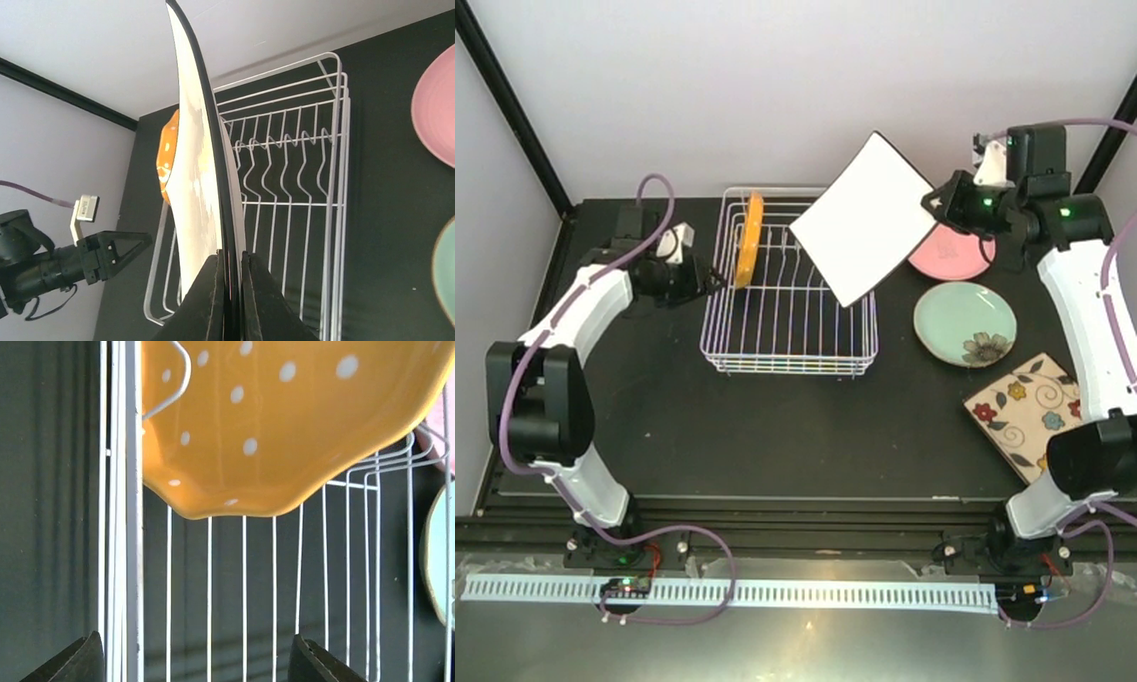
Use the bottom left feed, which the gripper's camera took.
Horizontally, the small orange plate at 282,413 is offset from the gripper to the right.
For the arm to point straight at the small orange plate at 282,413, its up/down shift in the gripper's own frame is 5.7 cm up.
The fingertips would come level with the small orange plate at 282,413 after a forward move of 7.0 cm.
